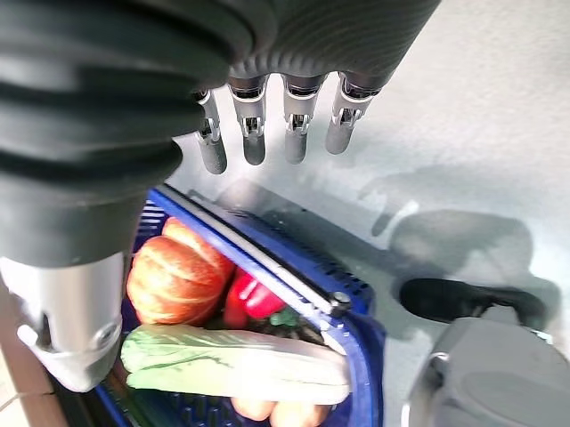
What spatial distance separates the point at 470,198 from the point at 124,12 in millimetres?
605

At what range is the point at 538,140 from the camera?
1.547ft

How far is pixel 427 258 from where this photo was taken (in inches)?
21.17

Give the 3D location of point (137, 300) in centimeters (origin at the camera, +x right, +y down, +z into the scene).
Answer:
(-20.1, 11.0, 42.5)

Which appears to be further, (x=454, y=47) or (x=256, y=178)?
(x=256, y=178)

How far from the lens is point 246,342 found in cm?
40.5

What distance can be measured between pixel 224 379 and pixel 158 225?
0.897 ft

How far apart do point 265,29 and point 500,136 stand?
60.0 centimetres

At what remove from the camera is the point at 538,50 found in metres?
0.47

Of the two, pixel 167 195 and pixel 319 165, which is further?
pixel 319 165

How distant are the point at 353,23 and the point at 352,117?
88 mm

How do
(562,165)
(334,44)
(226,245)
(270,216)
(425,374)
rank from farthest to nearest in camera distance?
(270,216)
(562,165)
(226,245)
(425,374)
(334,44)

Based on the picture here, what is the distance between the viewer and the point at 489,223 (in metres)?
0.50

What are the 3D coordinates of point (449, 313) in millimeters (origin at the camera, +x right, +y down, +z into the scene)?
(307, 150, 489)

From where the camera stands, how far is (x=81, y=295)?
0.204 feet

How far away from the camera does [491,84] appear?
1.627 ft

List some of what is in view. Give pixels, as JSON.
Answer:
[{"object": "blue basket", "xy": [355, 357]}]

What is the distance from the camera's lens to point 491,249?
0.49 meters
